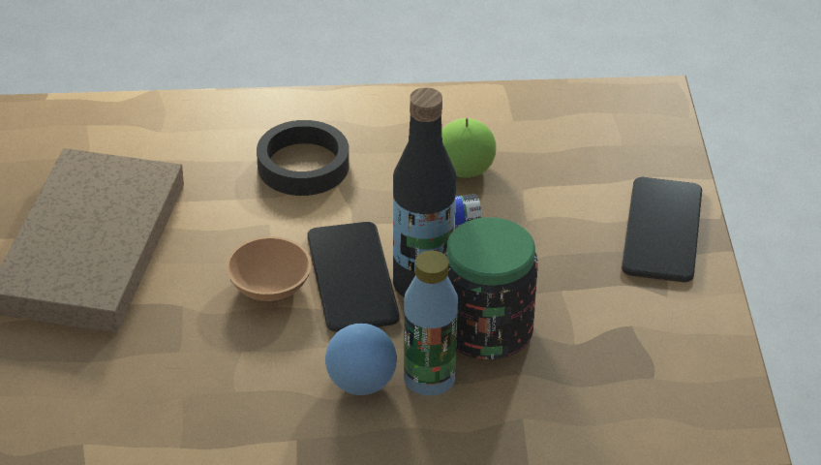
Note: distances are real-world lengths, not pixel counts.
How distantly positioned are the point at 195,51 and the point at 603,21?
2.405 ft

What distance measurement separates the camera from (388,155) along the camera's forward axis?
6.768ft

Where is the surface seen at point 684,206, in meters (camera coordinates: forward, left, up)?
(1.991, -0.285, 0.027)

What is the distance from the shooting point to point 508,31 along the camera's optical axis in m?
3.43

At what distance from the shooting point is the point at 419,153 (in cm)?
178.7

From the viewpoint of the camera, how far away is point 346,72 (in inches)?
131.25

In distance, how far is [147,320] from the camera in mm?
1871

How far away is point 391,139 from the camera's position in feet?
6.84

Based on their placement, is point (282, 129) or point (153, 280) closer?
point (153, 280)

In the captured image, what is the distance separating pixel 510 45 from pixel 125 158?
1489 millimetres

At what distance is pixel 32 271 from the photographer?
187.8cm

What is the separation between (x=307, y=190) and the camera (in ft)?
6.59

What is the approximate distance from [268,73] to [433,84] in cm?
120.9

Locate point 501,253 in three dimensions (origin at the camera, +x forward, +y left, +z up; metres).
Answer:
(1.781, -0.085, -0.019)

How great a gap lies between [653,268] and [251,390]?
0.42m

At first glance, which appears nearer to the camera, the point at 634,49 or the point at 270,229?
the point at 270,229

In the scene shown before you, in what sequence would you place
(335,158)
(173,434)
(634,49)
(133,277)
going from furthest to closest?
(634,49), (335,158), (133,277), (173,434)
